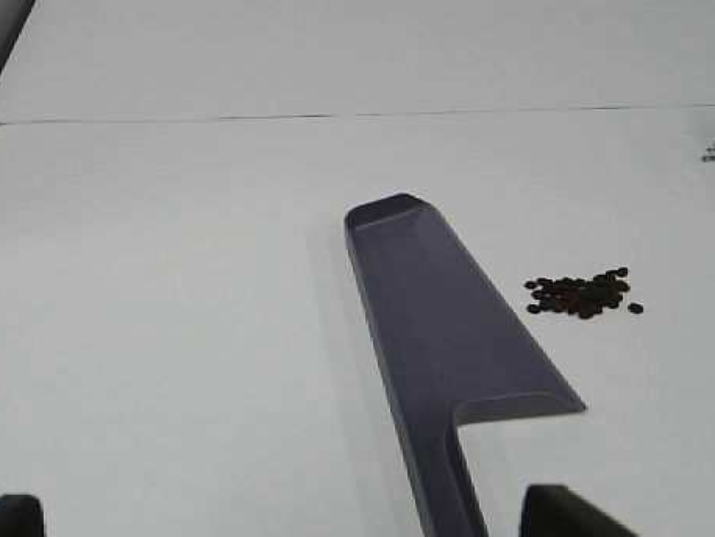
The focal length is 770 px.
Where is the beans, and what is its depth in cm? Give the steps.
Position in the image: (581, 292)
Edges: (535, 302), (629, 290)
Size in pixels = sqrt((629 - 535)^2 + (302 - 290)^2) = 95 px
Actual size: about 6.4 cm
Distance = focal length * actual size / size in pixels = 770 * 6.4 / 95 = 51.9 cm
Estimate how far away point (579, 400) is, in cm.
44.9
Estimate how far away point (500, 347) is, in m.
0.475
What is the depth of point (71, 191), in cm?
59.1
